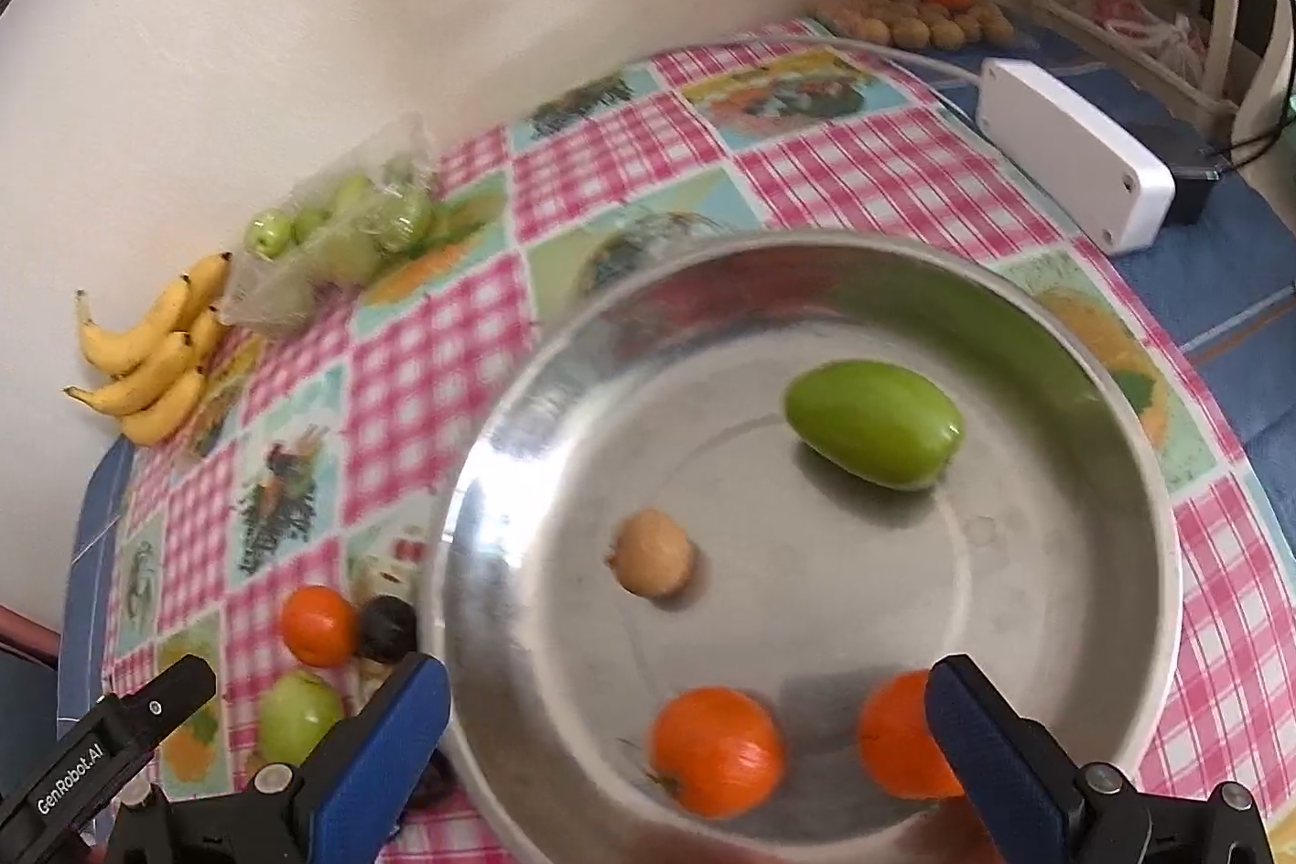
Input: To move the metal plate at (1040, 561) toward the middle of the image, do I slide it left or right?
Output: left
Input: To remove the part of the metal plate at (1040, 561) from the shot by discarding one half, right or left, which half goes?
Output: right
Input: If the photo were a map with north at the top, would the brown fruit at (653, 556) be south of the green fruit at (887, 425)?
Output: yes
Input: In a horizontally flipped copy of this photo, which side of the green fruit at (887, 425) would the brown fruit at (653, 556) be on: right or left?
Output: right
